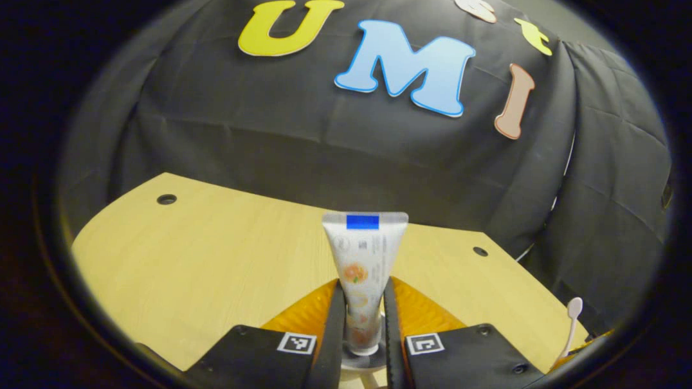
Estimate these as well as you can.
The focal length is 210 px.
> Are the camera and the spot at pixel (453, 116) separated by more than 1000 mm?
No.
> I want to know how far the spot at pixel (315, 326) is from the camera.
Approx. 70 mm.
> Is the camera more than 40 mm away from the spot at pixel (366, 253)?
Yes.
> What distance is the spot at pixel (240, 85) from the camera at?
Approx. 451 mm.
